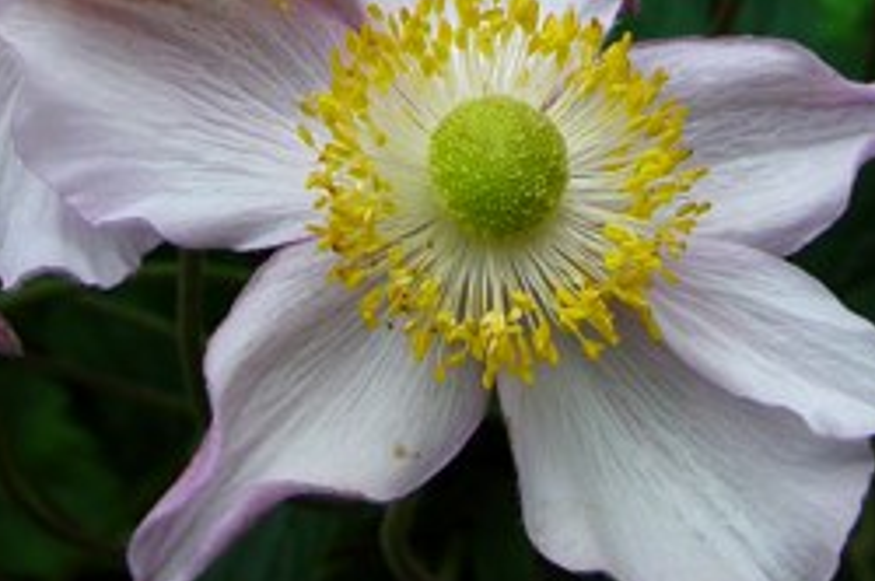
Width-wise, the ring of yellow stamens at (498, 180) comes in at 2.6 cm.
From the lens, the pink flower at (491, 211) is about 21.4 cm away.
